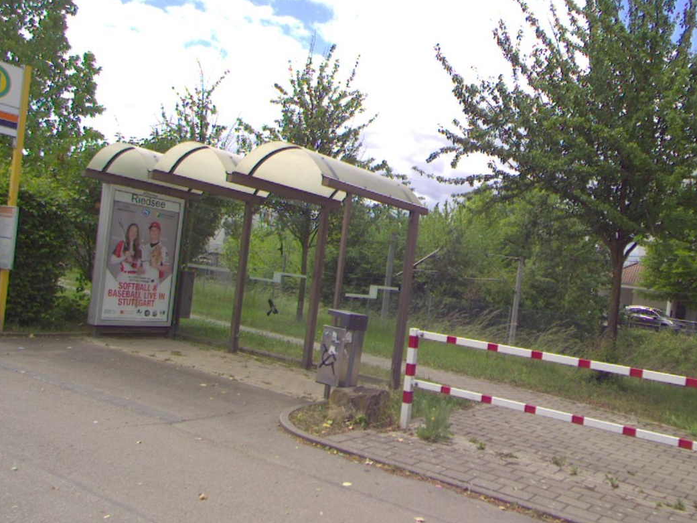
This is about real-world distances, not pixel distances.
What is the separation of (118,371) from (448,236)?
36.4 meters

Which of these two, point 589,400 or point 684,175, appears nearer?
point 684,175

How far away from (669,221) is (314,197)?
537 cm

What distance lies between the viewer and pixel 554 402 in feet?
28.6

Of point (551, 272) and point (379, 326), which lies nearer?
point (379, 326)

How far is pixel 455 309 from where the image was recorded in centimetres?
4139

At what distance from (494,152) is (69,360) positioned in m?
7.37

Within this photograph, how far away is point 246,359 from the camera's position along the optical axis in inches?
380

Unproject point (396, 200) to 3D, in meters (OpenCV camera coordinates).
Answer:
(0.60, -0.70, 8.02)

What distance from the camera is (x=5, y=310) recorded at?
981 centimetres

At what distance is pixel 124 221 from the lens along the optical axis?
408 inches

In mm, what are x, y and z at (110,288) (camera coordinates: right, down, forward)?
(-3476, 411, 10302)

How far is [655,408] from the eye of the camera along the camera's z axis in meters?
9.14

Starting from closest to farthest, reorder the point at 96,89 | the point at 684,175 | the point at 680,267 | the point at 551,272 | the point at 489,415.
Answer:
the point at 489,415 < the point at 684,175 < the point at 96,89 < the point at 551,272 < the point at 680,267

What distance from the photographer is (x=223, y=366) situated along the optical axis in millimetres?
8792

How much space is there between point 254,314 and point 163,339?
847 cm

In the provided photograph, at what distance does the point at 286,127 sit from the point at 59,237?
9439 mm

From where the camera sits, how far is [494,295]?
1512 inches

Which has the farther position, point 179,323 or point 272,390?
point 179,323

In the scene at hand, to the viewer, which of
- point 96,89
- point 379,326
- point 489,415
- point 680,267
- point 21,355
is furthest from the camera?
point 680,267

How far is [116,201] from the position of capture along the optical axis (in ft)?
33.4

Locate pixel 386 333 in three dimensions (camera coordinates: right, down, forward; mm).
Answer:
(1063, 1873, 17863)

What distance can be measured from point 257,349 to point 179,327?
5.57ft
